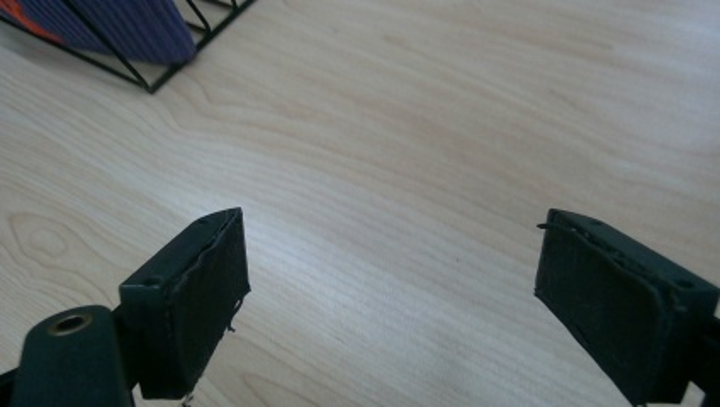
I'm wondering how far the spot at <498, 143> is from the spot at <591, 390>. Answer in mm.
Approximately 129 millimeters.
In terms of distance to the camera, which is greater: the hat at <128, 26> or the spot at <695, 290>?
The hat at <128, 26>.
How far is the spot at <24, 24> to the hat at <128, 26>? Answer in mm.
Approximately 102 millimeters.
